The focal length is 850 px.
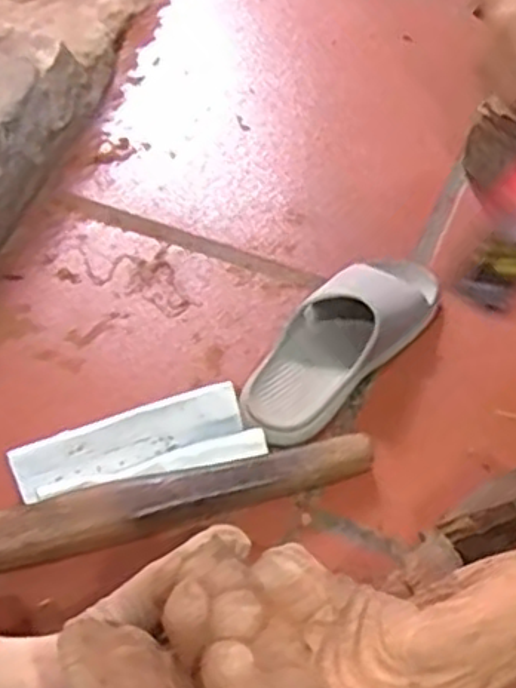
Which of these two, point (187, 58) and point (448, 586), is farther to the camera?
point (187, 58)

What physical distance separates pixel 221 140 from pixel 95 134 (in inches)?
6.06

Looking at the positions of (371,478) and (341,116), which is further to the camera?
(341,116)

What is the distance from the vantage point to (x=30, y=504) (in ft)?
2.344

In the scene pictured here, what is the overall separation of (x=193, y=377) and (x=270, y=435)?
11.0 centimetres

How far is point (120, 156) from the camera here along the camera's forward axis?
3.386 feet

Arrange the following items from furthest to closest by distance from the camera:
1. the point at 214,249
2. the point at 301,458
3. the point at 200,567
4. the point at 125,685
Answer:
the point at 214,249 → the point at 301,458 → the point at 200,567 → the point at 125,685

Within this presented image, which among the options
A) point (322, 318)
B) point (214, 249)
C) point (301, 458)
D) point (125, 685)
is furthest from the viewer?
point (214, 249)

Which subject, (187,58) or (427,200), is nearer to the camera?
(427,200)

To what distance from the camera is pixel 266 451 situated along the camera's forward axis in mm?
773

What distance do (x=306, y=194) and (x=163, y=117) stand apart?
0.678ft

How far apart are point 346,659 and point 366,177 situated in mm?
665

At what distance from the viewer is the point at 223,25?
117.5 centimetres

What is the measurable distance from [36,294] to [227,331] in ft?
0.679

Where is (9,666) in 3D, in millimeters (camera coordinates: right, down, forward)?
(-175, 228, 585)

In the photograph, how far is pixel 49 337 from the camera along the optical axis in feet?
2.858

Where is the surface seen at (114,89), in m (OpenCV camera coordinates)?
(-0.182, -0.322, 1.117)

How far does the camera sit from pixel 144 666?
0.492 m

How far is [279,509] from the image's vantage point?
29.77 inches

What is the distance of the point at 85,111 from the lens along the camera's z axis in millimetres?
1075

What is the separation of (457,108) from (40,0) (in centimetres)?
58.5

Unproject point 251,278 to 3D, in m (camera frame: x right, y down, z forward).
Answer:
(-0.007, -0.069, 0.921)

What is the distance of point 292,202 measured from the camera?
99.4 cm
